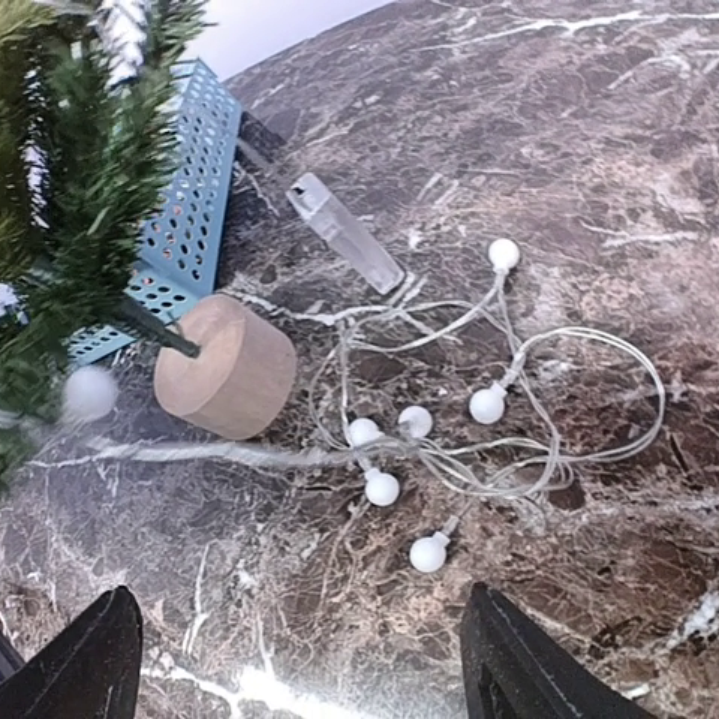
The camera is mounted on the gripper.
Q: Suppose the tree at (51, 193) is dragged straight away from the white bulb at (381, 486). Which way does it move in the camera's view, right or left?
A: Left
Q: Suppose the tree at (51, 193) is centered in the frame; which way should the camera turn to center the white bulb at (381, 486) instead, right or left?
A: Right
